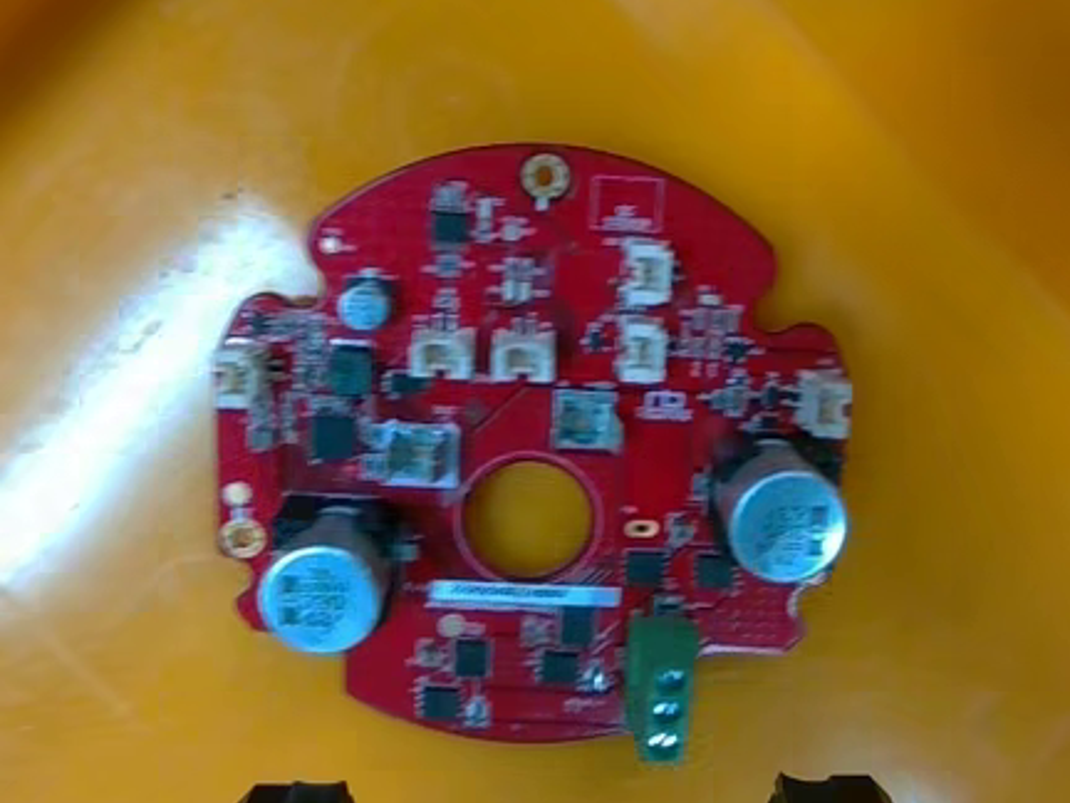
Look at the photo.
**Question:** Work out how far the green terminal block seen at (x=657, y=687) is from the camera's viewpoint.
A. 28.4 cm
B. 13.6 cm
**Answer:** B. 13.6 cm

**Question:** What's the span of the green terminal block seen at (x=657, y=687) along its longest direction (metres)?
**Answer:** 0.022 m

